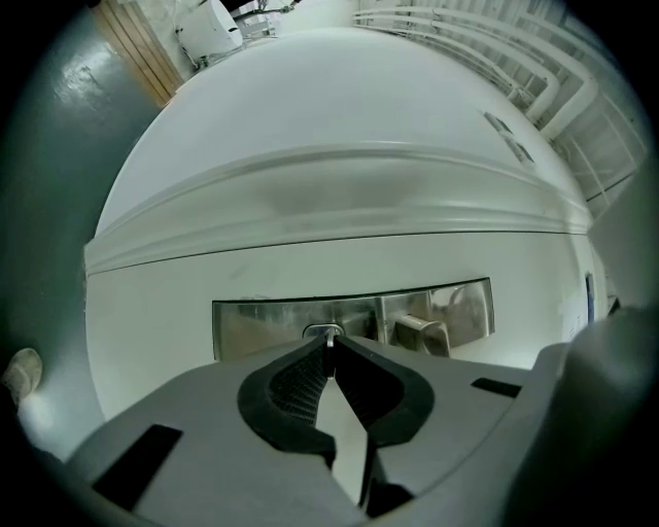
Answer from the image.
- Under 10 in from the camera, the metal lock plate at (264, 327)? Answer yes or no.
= Yes.
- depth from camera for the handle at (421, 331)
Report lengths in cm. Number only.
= 8.8
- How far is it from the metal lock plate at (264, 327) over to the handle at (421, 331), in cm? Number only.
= 13.7
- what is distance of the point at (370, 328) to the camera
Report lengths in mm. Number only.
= 135
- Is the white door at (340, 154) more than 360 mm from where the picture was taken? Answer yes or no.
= No.
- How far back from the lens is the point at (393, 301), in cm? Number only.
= 13.8
